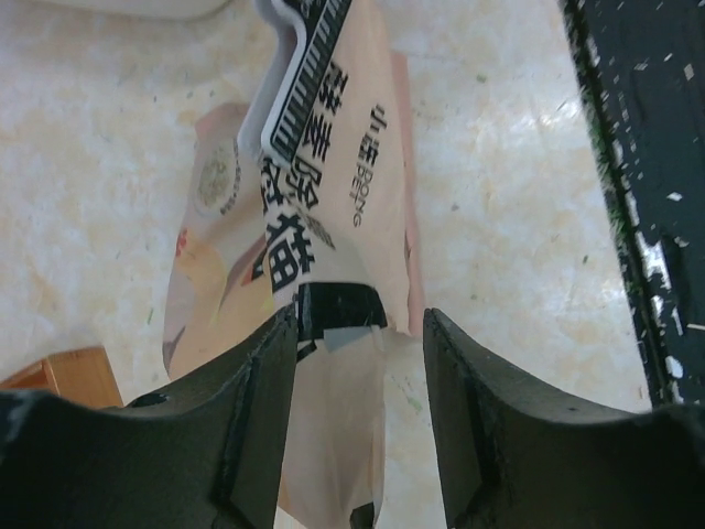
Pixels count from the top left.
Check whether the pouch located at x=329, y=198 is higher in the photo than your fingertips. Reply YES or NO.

YES.

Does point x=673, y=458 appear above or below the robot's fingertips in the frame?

Point x=673, y=458 appears below the robot's fingertips in the frame.

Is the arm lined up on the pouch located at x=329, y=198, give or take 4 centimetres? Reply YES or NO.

YES

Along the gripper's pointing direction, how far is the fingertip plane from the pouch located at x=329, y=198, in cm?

7.2 centimetres or so.

